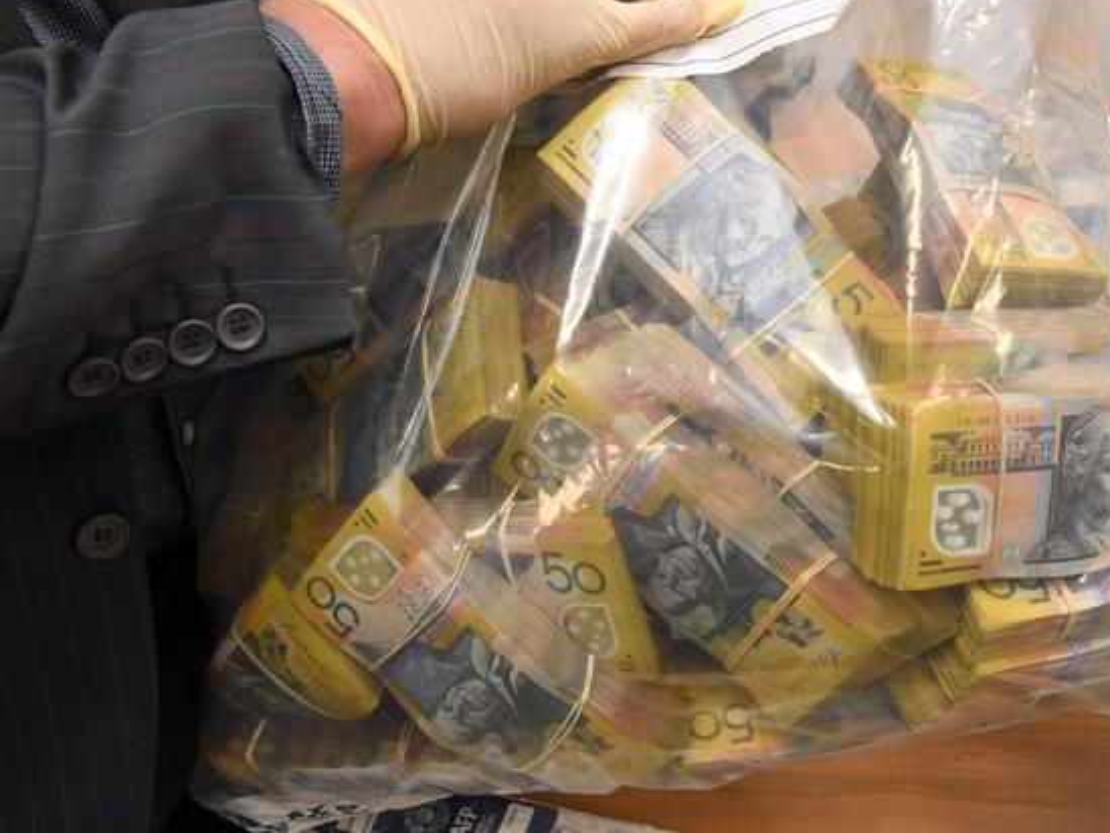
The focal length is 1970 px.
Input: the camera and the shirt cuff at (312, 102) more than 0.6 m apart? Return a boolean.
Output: True
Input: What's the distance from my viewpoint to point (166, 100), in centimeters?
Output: 68.8
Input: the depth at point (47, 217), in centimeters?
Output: 65.9
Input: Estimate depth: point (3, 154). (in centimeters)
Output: 66.4
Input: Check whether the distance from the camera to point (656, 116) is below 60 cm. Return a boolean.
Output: False
